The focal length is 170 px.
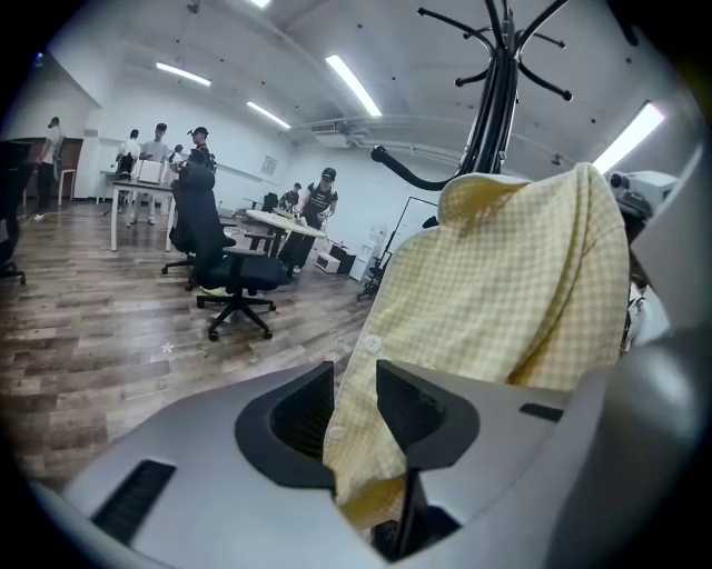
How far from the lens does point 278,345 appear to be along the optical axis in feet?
3.690

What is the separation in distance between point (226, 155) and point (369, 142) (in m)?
3.862

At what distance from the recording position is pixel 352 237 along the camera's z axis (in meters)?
3.640

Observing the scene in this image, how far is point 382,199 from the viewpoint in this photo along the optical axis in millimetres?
3295

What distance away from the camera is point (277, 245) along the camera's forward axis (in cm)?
181.5

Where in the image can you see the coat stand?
(494, 100)

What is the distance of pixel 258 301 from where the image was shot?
4.276ft

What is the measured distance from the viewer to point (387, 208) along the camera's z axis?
3240 millimetres

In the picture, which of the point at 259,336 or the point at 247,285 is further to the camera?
the point at 259,336

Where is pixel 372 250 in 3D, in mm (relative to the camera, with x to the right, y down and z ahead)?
(364, -619, 3230)

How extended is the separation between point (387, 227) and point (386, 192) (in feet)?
2.520

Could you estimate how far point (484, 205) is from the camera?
106mm

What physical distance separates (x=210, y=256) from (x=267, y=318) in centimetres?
69.2

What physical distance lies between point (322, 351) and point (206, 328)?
86.5 cm

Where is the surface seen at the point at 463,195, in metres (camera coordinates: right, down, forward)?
(0.087, -0.069, 0.110)

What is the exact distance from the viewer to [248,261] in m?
1.076

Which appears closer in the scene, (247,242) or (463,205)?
(463,205)

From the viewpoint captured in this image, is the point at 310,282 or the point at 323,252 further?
the point at 323,252
